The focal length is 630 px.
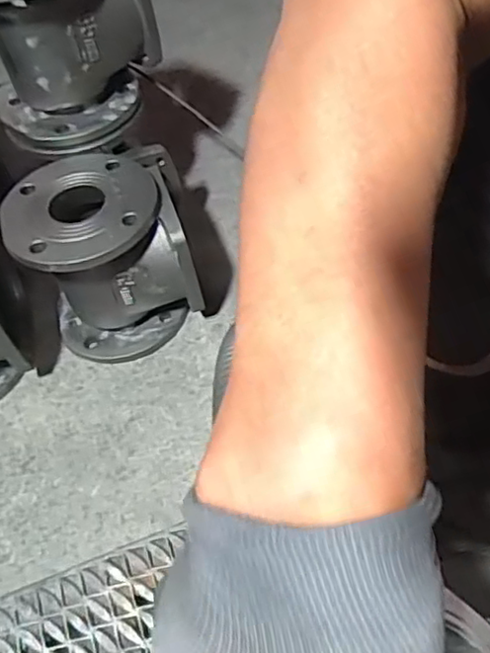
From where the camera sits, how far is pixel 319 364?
0.585 feet

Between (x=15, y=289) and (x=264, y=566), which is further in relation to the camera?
(x=15, y=289)

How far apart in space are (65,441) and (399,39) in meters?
0.66

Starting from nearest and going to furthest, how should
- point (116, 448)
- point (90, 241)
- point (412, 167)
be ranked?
point (412, 167) → point (90, 241) → point (116, 448)

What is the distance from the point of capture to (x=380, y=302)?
0.18m

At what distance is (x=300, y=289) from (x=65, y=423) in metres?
0.64

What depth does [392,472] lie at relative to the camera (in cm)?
16.8

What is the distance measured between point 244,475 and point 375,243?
0.08m

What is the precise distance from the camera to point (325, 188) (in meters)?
0.20

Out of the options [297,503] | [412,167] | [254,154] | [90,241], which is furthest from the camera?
[90,241]

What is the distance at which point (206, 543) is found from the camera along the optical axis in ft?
0.59

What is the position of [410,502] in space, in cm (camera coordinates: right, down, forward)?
(4.4, 4.7, 16.7)

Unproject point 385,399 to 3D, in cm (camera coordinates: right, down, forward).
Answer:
(4.0, 2.0, 17.5)

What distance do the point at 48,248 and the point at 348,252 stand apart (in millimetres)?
551

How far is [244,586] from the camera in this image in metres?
0.17

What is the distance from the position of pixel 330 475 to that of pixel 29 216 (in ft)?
2.04

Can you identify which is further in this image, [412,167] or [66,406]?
[66,406]

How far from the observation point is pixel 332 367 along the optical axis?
0.18 meters

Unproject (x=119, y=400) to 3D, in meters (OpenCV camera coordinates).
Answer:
(-0.153, 0.090, 0.788)

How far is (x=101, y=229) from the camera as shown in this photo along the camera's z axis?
0.69 meters

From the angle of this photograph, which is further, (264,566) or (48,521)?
(48,521)

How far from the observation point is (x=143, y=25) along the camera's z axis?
29.02 inches

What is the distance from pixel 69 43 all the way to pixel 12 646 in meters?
0.57
